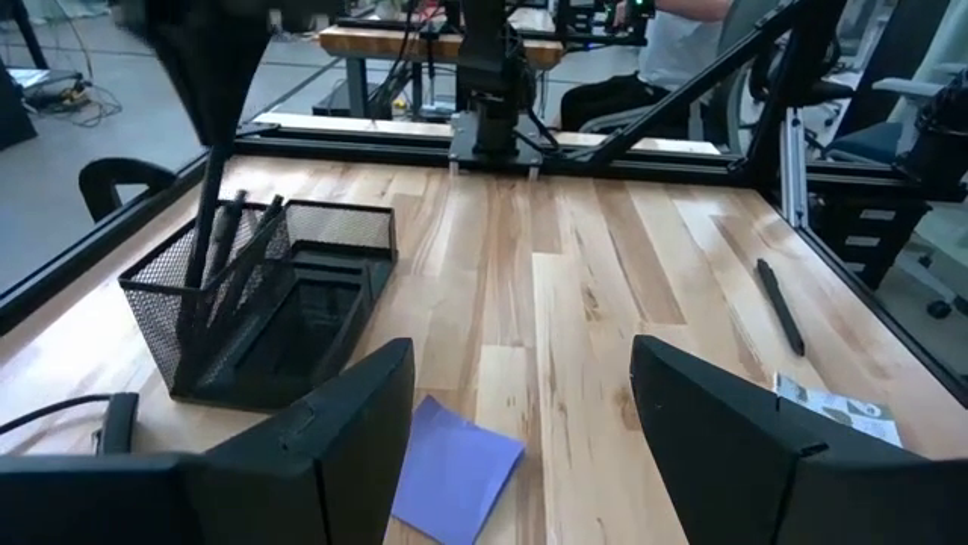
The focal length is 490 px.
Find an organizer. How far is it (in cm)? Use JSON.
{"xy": [263, 345], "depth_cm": 35.5}
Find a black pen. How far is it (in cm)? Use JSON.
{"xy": [767, 277], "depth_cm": 48.9}
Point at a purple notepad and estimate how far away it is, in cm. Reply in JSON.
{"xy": [462, 459], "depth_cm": 31.1}
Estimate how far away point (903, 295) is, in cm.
197.6
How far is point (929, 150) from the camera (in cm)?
64.7
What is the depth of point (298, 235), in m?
0.503
